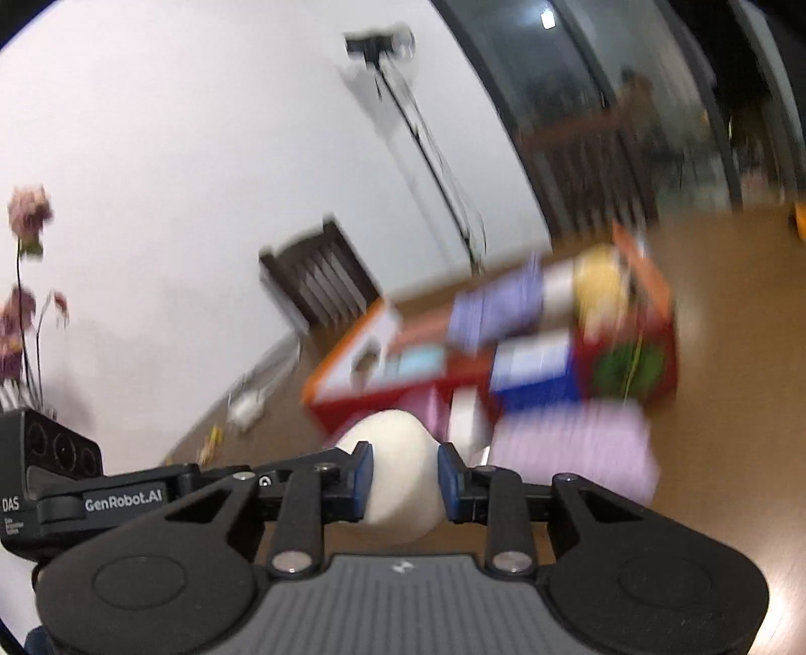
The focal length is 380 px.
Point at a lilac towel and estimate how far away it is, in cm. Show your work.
Position in the image: (485, 315)
Edges: (447, 334), (542, 283)
Apparent span = sqrt((542 - 447)^2 + (334 - 283)^2) = 108 px
Physical span ≈ 11.8 cm
Depth = focal length * physical span / apparent span = 380 * 11.8 / 108 = 41.5 cm
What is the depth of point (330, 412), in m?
0.340
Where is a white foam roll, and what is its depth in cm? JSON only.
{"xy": [404, 506], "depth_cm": 12.2}
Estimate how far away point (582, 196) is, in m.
1.071
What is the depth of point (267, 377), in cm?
74.1
